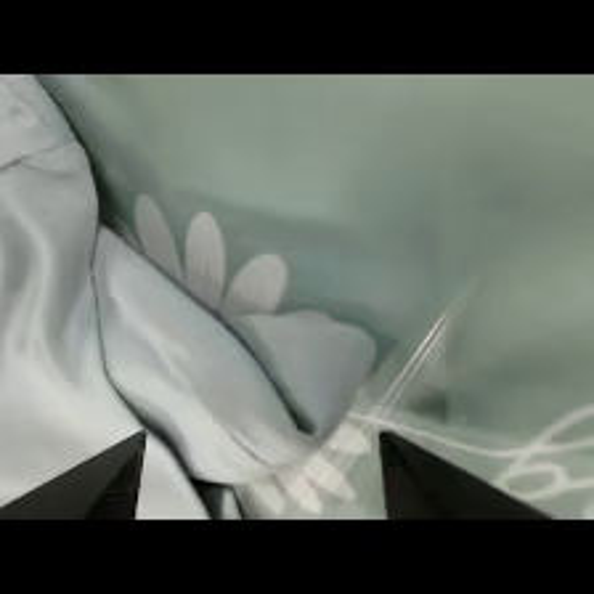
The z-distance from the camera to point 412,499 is 16.8 cm.
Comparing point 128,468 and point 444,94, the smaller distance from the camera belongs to point 444,94.
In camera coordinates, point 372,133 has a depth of 13.7 cm.
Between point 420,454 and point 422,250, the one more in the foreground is point 422,250.
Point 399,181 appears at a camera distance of 14.0 cm.
